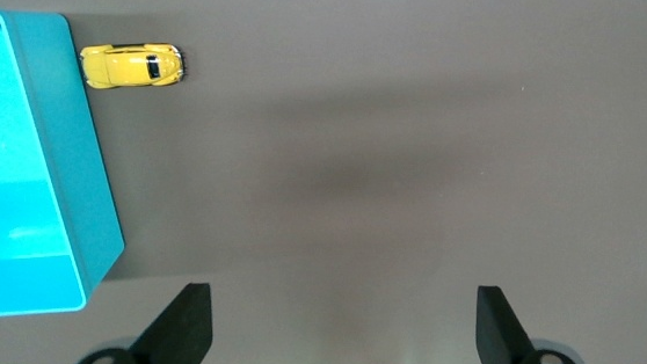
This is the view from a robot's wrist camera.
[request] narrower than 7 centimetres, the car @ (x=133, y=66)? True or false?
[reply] True
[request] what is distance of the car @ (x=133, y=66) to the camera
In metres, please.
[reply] 0.490 metres
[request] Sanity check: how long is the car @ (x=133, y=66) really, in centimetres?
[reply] 11.1 centimetres
